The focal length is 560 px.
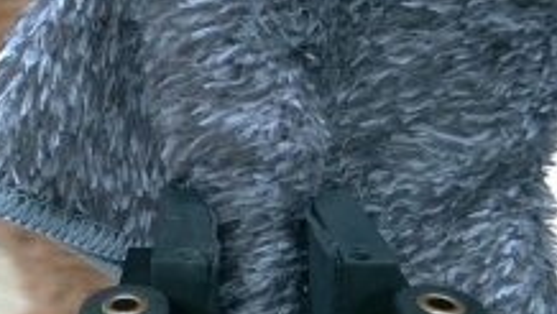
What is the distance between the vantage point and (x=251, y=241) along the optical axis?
0.092 meters

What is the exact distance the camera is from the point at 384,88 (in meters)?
0.113

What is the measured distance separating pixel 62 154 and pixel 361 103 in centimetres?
5.8

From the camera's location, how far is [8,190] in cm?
9.2

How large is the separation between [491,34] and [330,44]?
2.9 cm

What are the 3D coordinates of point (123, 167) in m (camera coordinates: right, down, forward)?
(-0.029, 0.002, 0.103)

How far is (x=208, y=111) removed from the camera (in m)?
0.093

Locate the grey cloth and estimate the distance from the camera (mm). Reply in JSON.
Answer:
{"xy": [325, 67], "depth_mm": 108}

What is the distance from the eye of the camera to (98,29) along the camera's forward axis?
0.305ft

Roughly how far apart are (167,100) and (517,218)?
7.3 centimetres

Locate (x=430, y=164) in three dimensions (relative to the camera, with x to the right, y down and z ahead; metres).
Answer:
(0.029, 0.002, 0.115)

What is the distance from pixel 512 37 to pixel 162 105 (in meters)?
0.066

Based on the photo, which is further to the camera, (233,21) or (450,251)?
(450,251)

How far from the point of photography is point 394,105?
0.114 m

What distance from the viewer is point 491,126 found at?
0.115m

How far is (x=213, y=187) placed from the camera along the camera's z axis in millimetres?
93

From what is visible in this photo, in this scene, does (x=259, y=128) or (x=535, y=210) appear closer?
(x=259, y=128)

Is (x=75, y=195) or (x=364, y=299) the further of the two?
(x=75, y=195)
